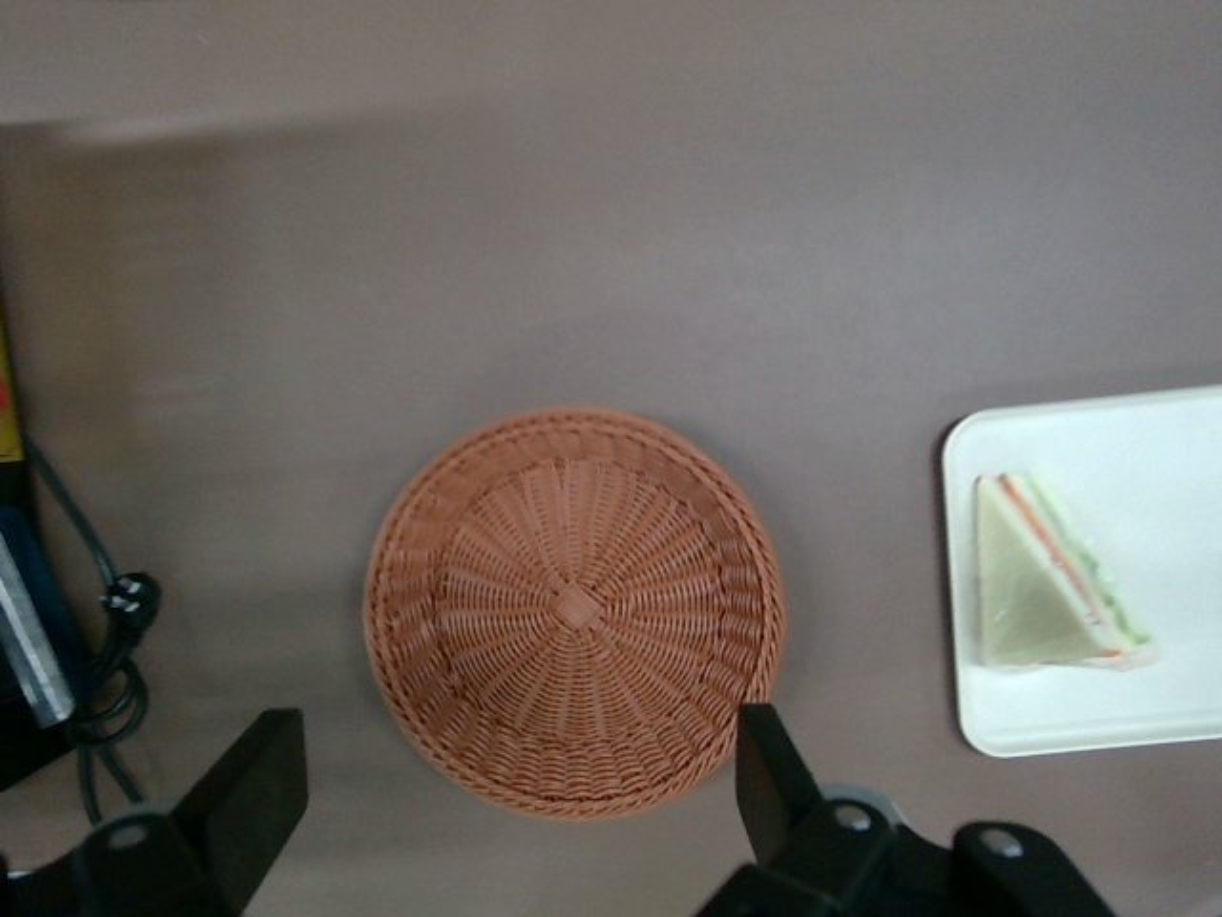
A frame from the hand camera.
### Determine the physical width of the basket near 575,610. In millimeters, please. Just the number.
290

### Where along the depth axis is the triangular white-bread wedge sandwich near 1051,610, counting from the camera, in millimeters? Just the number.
553

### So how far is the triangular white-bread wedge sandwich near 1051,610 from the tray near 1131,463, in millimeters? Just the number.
123

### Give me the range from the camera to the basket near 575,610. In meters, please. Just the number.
0.554

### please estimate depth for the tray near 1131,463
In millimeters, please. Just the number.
544

